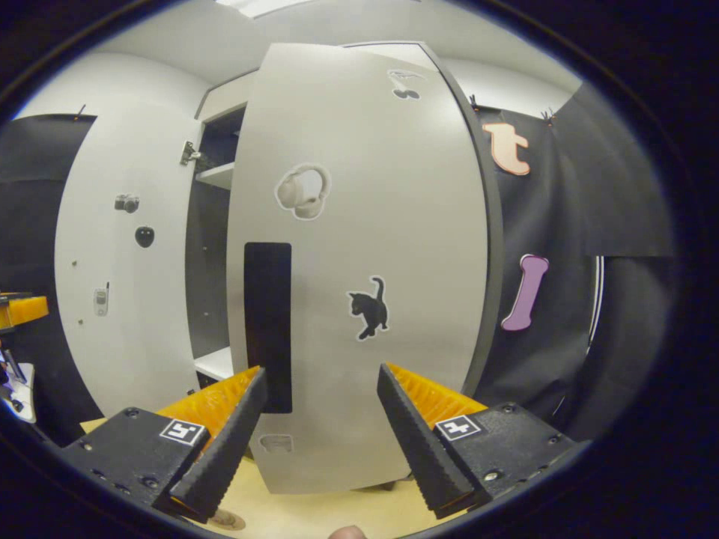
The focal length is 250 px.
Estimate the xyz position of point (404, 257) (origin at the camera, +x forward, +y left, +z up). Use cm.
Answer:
(22.9, -4.4, 1.3)

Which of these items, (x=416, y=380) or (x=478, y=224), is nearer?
(x=416, y=380)

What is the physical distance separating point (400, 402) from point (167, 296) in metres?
0.427

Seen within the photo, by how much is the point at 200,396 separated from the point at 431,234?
23.6 cm

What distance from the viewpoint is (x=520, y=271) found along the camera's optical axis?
0.671m

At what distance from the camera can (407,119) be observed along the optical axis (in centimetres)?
22.2

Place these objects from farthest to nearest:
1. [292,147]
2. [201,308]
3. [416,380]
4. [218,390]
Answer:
[201,308] > [292,147] > [416,380] > [218,390]

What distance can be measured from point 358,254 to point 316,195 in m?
0.076

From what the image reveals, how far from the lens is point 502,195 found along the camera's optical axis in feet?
2.204

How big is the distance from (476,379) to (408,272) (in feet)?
0.551

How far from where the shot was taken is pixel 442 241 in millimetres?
229

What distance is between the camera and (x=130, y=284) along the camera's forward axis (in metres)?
0.250

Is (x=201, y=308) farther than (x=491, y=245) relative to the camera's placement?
Yes

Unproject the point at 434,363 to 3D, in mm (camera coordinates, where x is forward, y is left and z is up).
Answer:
(234, -86, -113)

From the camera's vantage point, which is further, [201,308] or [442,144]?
[201,308]

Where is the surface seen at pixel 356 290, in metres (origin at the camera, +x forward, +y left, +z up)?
(0.227, 0.002, -0.022)

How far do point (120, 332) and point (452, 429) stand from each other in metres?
0.441

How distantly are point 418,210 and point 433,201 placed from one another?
0.070 feet

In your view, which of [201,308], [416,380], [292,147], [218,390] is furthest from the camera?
[201,308]

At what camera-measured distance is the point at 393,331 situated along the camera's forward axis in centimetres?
23.1

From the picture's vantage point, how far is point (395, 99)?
0.725ft

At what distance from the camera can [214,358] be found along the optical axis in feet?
1.344

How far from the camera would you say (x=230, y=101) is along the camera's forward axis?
0.320 m
